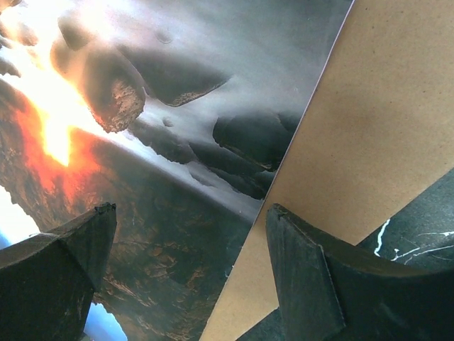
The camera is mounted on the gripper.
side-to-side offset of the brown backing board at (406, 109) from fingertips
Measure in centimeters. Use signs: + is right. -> 8.3
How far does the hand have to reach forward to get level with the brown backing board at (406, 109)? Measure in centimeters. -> 0.7
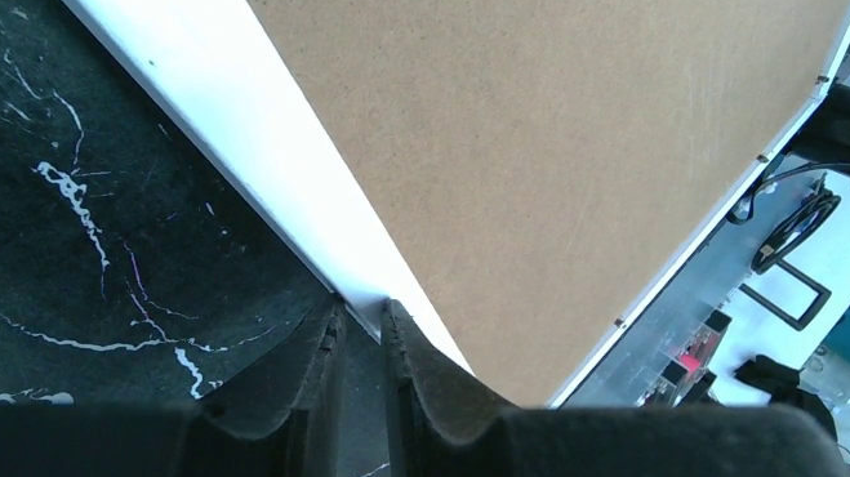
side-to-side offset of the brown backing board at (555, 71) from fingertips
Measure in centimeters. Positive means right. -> 5.3
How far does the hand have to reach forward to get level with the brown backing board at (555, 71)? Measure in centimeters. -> 4.8
